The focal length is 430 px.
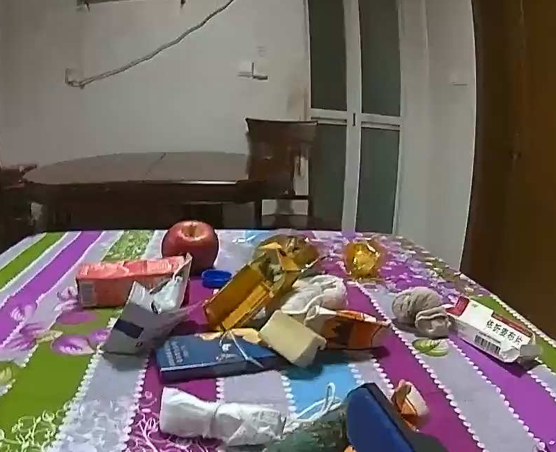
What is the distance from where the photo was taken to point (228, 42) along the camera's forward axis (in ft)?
7.752

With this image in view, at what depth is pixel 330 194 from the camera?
9.092ft

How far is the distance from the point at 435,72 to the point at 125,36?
1913 millimetres

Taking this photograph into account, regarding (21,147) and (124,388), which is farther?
(21,147)

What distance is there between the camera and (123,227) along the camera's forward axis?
1.439 metres

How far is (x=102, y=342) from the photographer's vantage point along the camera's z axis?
375 millimetres

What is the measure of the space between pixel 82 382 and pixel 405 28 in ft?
9.351

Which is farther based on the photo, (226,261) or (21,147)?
(21,147)

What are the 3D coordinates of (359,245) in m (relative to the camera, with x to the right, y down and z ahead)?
(0.121, 0.027, 0.622)

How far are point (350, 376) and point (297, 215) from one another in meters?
2.246

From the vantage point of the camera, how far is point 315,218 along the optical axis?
2.542 meters

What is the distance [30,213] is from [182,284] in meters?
2.001

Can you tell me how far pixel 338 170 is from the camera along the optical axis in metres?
2.741

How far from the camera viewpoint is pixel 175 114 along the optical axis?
2.394 meters

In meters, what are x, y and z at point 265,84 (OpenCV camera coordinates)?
(-0.047, -0.837, 2.462)

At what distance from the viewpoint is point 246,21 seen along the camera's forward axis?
2.354 m

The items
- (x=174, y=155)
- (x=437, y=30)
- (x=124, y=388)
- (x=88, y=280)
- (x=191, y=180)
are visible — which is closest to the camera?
(x=124, y=388)

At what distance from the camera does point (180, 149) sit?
2.440 metres

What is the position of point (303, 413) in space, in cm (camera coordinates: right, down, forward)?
(2.4, 13.7, 29.9)

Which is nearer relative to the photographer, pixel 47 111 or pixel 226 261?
pixel 226 261

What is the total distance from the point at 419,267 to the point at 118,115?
2126 mm

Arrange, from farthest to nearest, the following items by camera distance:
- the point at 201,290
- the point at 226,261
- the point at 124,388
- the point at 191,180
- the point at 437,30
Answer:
the point at 437,30 > the point at 191,180 > the point at 226,261 > the point at 201,290 > the point at 124,388

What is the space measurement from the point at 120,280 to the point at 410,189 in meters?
2.582
